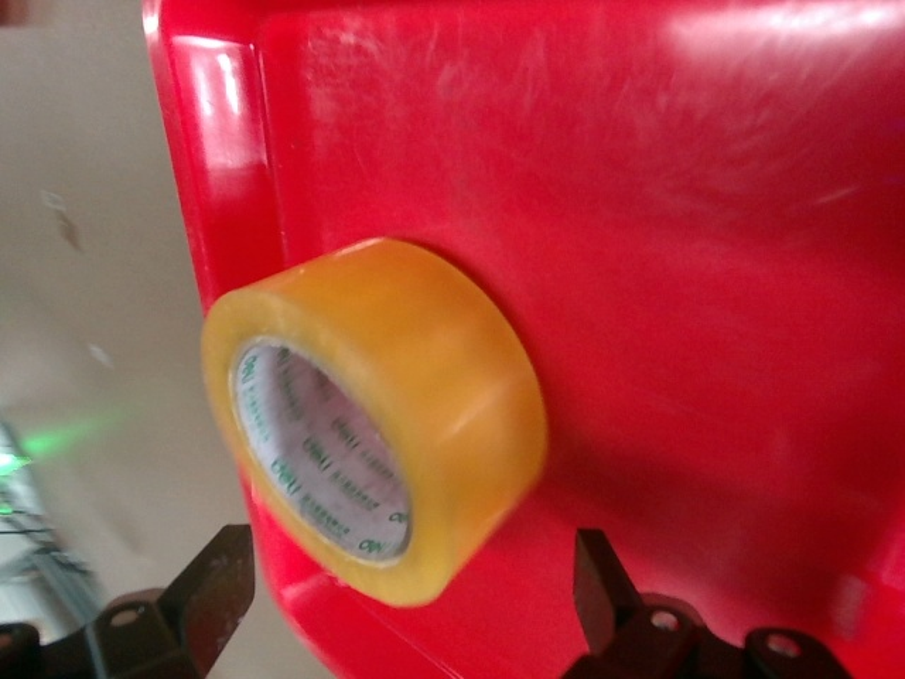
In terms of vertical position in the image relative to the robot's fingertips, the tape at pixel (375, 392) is further up.
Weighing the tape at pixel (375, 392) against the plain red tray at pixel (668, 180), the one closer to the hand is the tape.
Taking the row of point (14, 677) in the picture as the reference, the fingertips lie above it.
